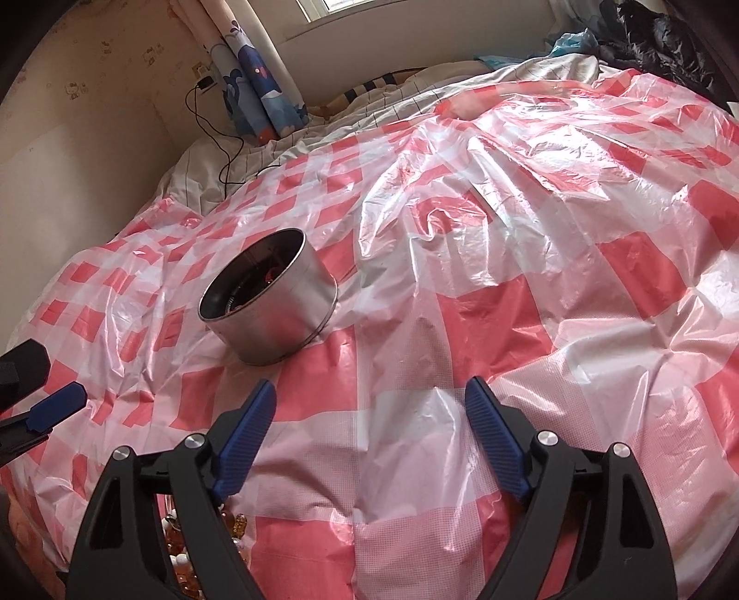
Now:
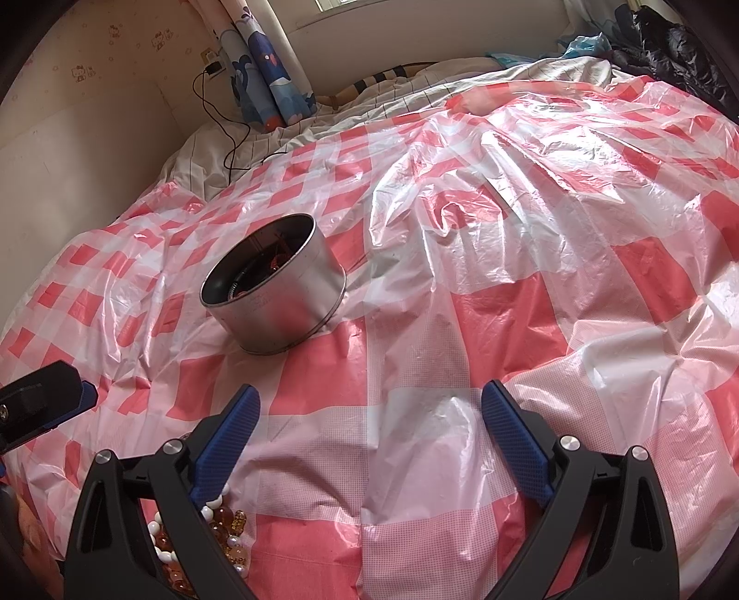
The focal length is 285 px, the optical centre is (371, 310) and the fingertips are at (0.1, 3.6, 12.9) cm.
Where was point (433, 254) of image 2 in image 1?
[418, 260]
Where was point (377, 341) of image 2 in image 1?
[366, 348]
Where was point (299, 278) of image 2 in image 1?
[291, 290]
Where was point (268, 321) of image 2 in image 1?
[263, 333]
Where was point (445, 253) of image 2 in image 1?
[431, 258]
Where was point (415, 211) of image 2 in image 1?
[402, 220]
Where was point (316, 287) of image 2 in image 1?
[308, 298]
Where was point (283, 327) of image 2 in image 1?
[278, 338]
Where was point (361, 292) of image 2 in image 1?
[351, 302]
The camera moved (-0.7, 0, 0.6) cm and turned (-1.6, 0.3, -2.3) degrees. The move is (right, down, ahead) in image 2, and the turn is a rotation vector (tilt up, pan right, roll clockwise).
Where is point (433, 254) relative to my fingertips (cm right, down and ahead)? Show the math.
Same point in image 1: (418, 260)
Lens distortion: too large to triangulate
Depth by eye ≈ 15.9 cm
Right of the camera ≈ 3.6 cm
Down from the camera ≈ -3.2 cm
From the fingertips = (right, down, depth) − fingertips = (3.6, -3.2, 15.9) − (0.1, 3.6, 12.9) = (3.5, -6.8, 3.0) cm
Between the fingers? no
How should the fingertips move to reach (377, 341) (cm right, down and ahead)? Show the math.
Same point in image 1: (366, 348)
Lens distortion: small
With the camera's turn undone = (366, 348) rotated by (1.6, -0.3, 2.3) degrees = (363, 340)
Shift in x = 363 − 377 = -14 px
Pixels from centre = 363 − 371 = -8 px
Depth = (focal length × move right − pixels from centre × move ahead) / shift = (285 × (-0.7) − (-8) × 0.6) / (-14) = (-199.5 − (-4.8)) / (-14) = -194.7 / (-14) = 13.9 cm
Right of the camera = (x − centre x) × depth / focal length = (377 − 371) × 13.9 / 285 = 0.3 cm
Down from the camera = (y − centre y) × depth / focal length = (341 − 310) × 13.9 / 285 = 1.5 cm
From the fingertips = (right, down, depth) − fingertips = (0.3, 1.5, 13.9) − (0.1, 3.6, 12.9) = (0.2, -2.1, 1.0) cm
Between the fingers? maybe
